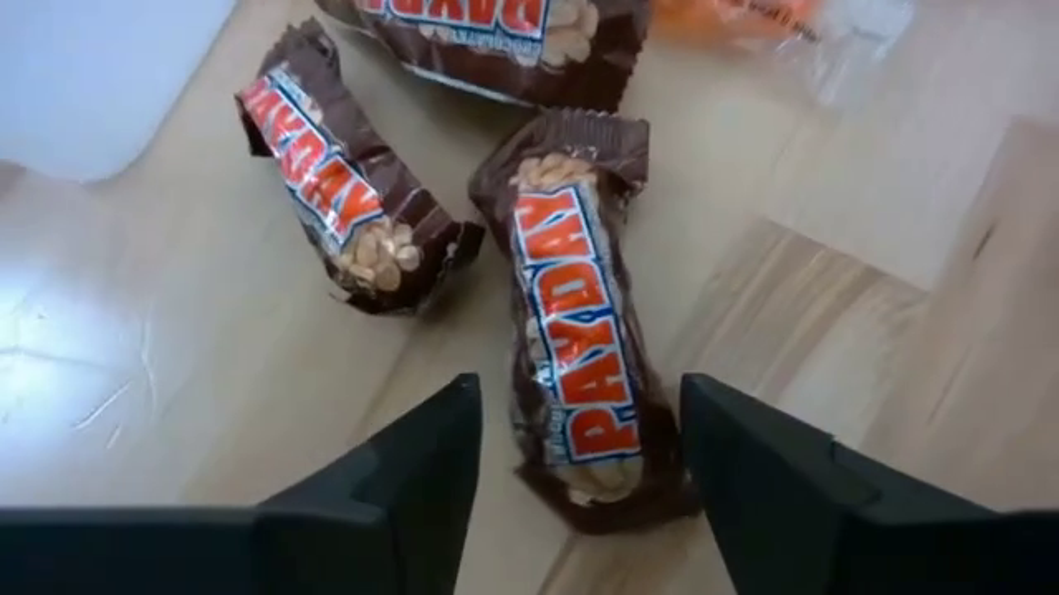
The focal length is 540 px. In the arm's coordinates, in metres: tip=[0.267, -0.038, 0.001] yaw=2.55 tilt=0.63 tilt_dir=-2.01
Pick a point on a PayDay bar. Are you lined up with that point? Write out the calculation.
PayDay bar: at (578, 323)
Where the gripper would land if it went straight down: (583, 395)
Gap right in the picture ≈ -0.001 m
Gap up in the picture ≈ 0.012 m
Picture right, in the arm's axes = (cos(yaw), sin(yaw)) = (cos(2.55), sin(2.55)) = (-0.830, 0.558)
Picture up, in the arm's axes = (-sin(yaw), cos(yaw)) = (-0.558, -0.830)
Move = gap right × picture right + gap up × picture up = -0.001 × (-0.830, 0.558) + 0.012 × (-0.558, -0.830) = (-0.006, -0.011) m
New position = tip + move = (0.267, -0.038) + (-0.006, -0.011) = (0.261, -0.049) m
Length of the move = √((-0.006)² + (-0.011)²) = 0.013 m
Lined up (within 0.02 m)? 0.013 < 0.02, so yes
